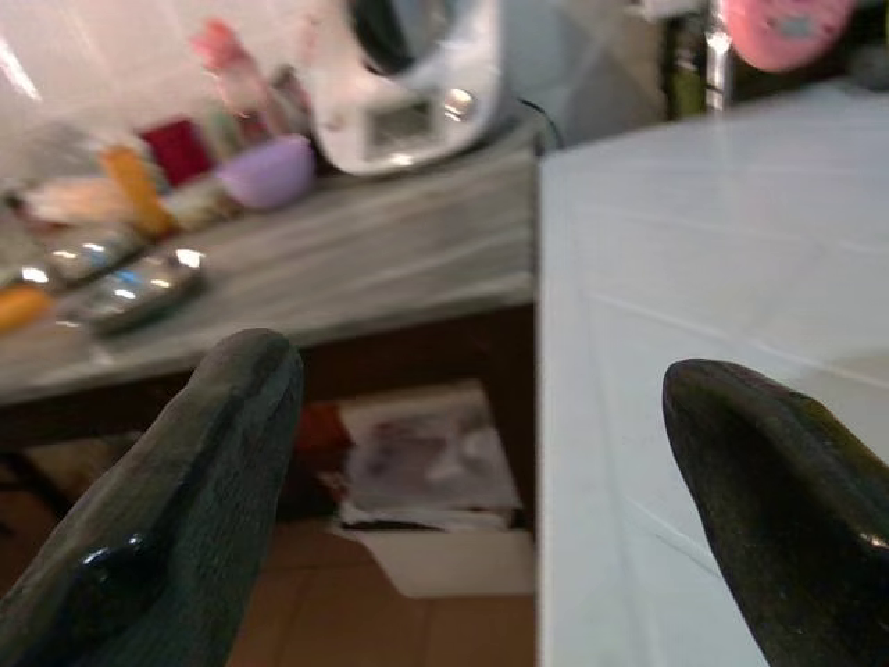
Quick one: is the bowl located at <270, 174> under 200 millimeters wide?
yep

